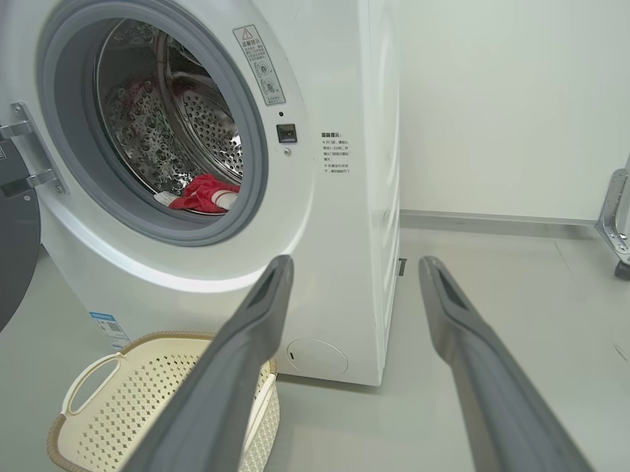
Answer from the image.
Prompt: Is pixel (358, 217) nearer than 0.9 m to the camera or not?
Response: Yes.

Prompt: which of pixel (364, 99) and pixel (56, 212) does the camera see from farther away
Response: My answer is pixel (56, 212).

Prompt: Is the separation between pixel (270, 214) and the camera under 0.2 m?
Response: No.

Prompt: is the camera less than 0.2 m away from pixel (354, 99)
Response: No.

Prompt: Depth estimate for pixel (515, 187), please. In metres, please.
Response: About 0.841 m.

Prompt: Taking 0.4 m as the threshold, is pixel (433, 385) beyond it from the camera?
Response: Yes.

